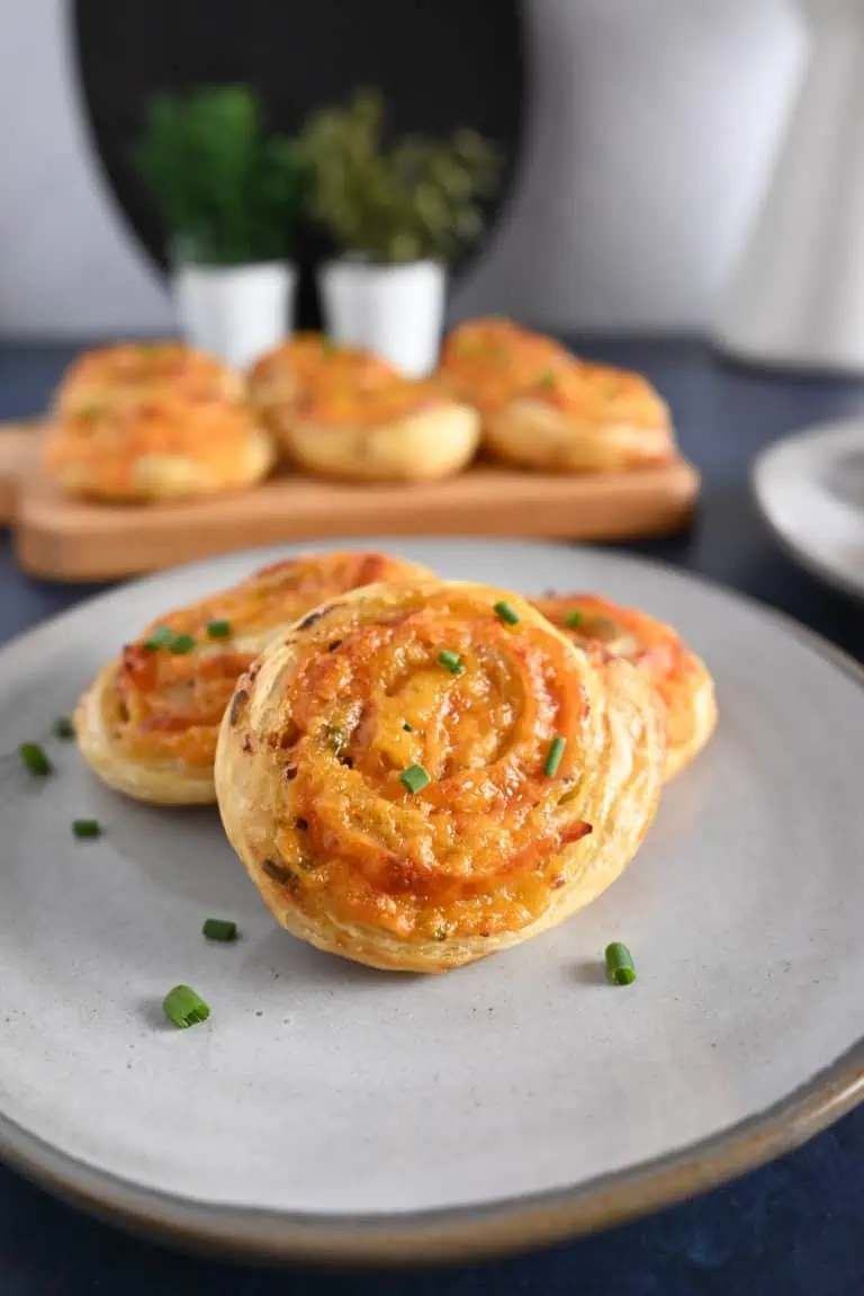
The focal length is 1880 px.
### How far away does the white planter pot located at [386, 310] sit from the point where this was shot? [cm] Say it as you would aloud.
Seventy-four centimetres.

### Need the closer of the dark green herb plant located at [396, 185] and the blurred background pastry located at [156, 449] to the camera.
The blurred background pastry.

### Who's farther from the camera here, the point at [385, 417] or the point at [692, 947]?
The point at [385, 417].

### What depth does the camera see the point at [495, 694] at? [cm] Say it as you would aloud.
Forty-three centimetres.

